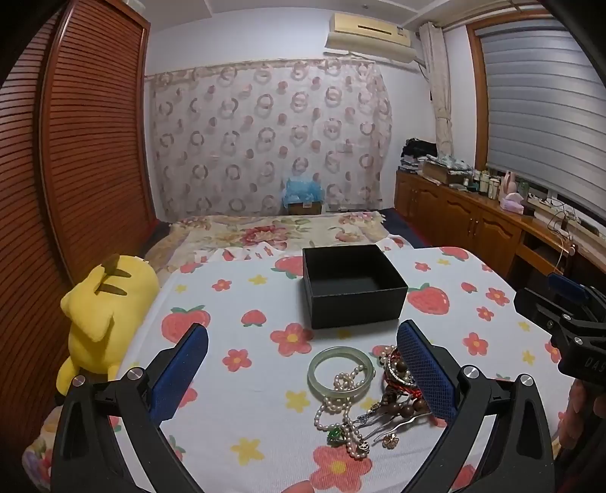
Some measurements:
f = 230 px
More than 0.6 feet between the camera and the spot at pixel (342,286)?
Yes
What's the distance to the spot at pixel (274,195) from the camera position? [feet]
7.1
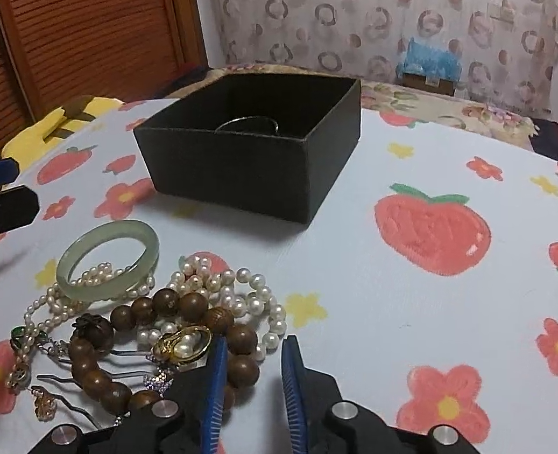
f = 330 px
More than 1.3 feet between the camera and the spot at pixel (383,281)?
No
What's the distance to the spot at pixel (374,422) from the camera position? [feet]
0.2
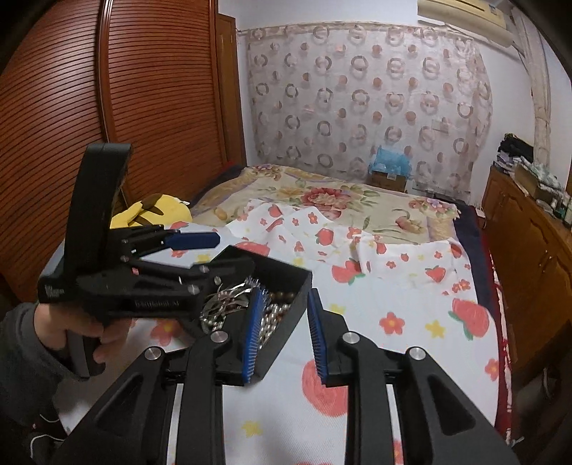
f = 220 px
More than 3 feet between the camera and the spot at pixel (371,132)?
Yes
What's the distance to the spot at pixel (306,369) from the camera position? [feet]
0.7
